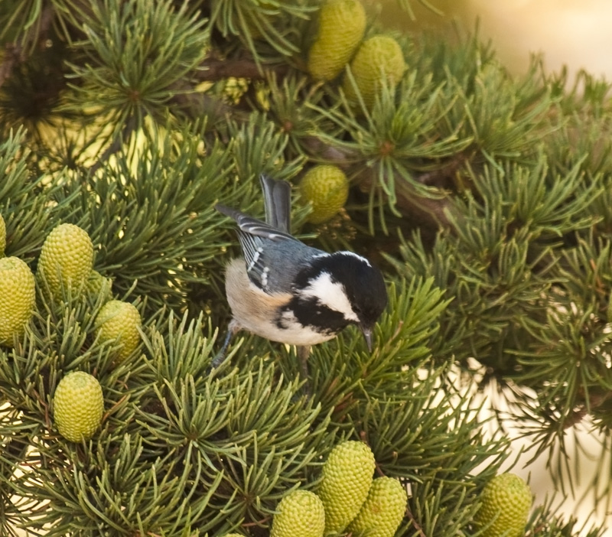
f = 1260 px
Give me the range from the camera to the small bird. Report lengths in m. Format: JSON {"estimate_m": 0.695}
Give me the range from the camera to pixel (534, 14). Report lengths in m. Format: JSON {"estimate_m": 0.916}
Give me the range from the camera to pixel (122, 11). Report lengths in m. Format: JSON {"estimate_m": 0.597}
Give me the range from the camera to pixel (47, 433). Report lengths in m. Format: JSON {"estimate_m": 0.480}
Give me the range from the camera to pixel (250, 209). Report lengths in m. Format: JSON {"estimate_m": 0.592}
